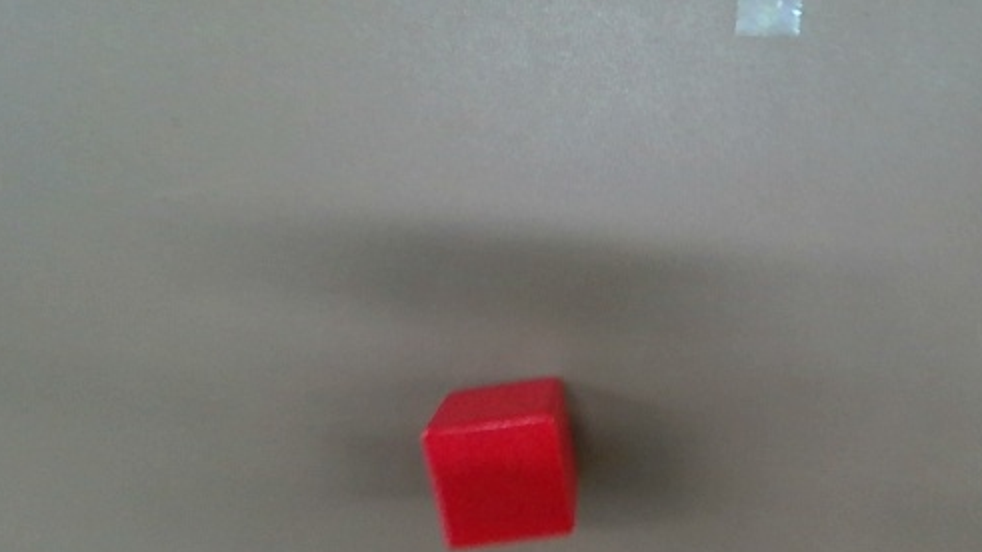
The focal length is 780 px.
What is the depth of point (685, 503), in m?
0.338
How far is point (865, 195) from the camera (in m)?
0.303
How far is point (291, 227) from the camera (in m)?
0.312
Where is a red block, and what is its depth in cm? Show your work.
Position in the image: (501, 465)
Opposite edges: (490, 384), (512, 543)
Size in pixels = √((512 − 490)² + (543 − 384)²) = 161 px
Actual size ≈ 6.4 cm
Distance from the camera = focal length × actual size / size in pixels = 780 × 6.4 / 161 = 31.0 cm
